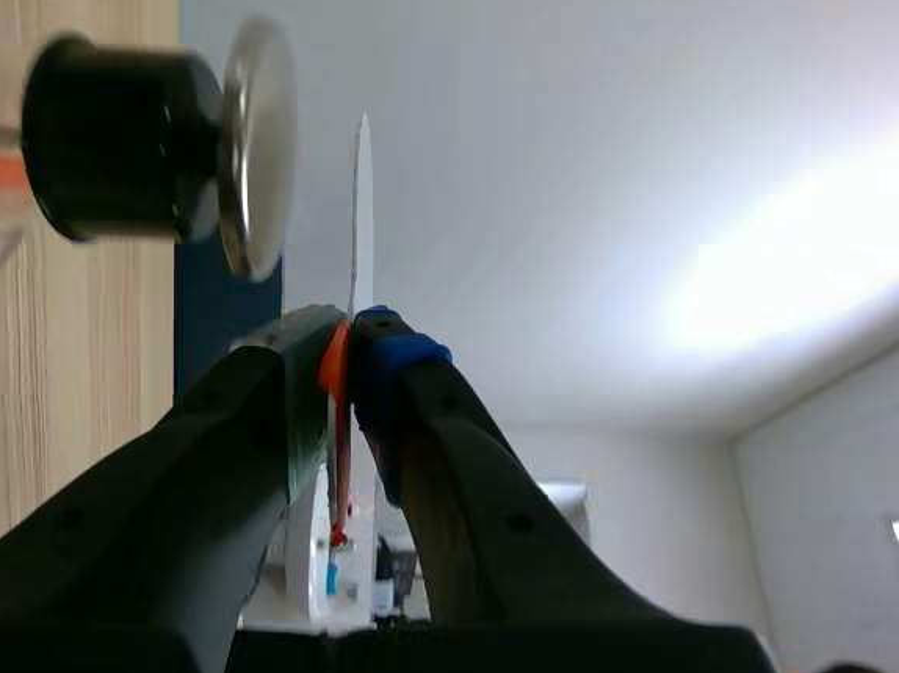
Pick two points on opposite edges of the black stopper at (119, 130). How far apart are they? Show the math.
Physical size ≈ 3.3 cm
Edges: (117, 233), (122, 48)
Size in the image = √((122 − 117)² + (233 − 48)²) = 185 px
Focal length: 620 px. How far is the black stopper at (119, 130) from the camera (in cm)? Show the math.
Distance = focal length × physical size / size in the image = 620 × 3.3 / 185 = 11.1 cm
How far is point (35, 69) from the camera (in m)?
0.099
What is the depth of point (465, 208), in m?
1.428
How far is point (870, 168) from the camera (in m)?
1.286
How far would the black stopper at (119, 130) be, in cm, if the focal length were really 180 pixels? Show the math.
Distance = focal length × physical size / size in the image = 180 × 3.3 / 185 = 3.2 cm
